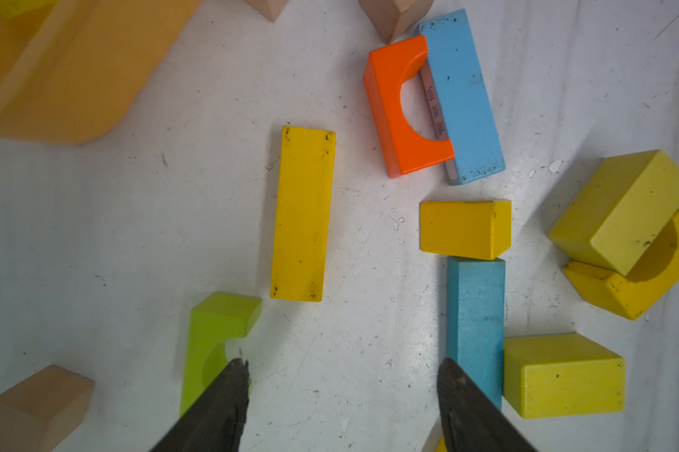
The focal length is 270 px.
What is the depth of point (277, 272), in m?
0.15
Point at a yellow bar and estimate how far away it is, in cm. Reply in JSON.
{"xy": [308, 145], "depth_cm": 14.7}
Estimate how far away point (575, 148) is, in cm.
16.8
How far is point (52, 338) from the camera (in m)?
0.16
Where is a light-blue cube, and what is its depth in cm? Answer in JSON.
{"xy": [453, 80], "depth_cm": 14.8}
